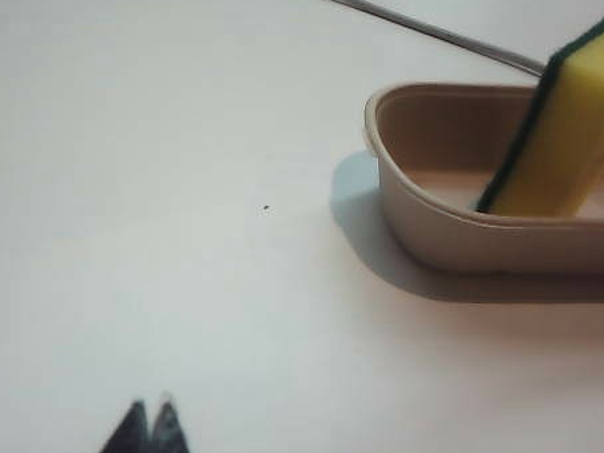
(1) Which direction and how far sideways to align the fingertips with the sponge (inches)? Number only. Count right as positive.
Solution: 5.7
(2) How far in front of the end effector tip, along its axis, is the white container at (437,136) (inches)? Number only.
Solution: 9.3
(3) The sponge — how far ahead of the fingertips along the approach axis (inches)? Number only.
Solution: 5.9
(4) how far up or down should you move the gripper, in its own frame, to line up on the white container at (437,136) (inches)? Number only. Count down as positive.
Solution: 2.2
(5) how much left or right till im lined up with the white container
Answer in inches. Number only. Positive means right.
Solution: 5.0
